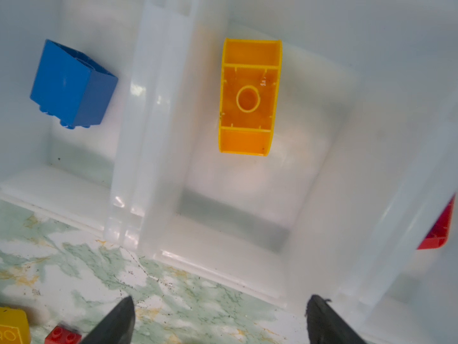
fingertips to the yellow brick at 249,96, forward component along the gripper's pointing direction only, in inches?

2.6

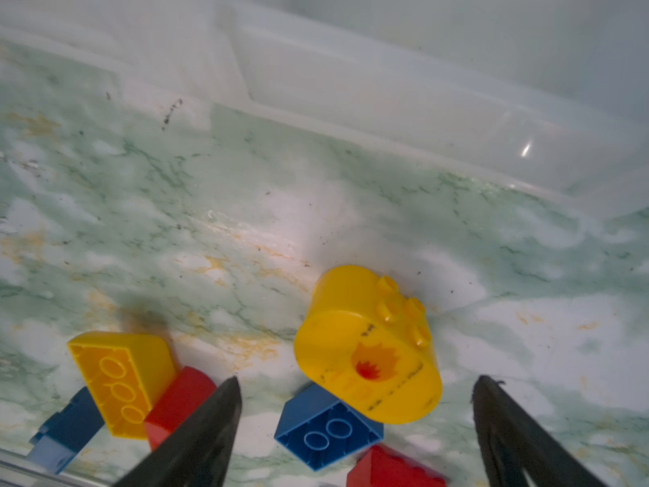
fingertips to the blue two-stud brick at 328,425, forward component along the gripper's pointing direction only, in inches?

0.8

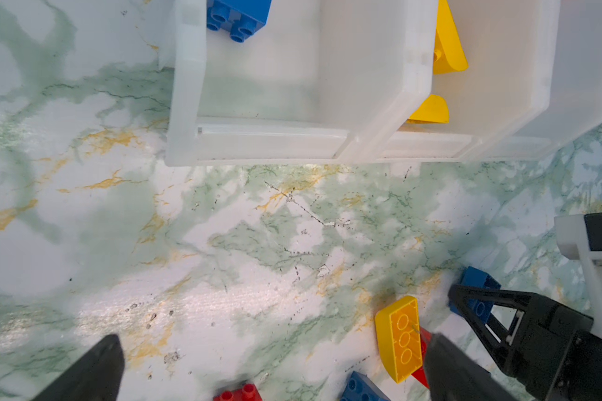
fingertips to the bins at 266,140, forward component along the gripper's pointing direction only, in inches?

3.8

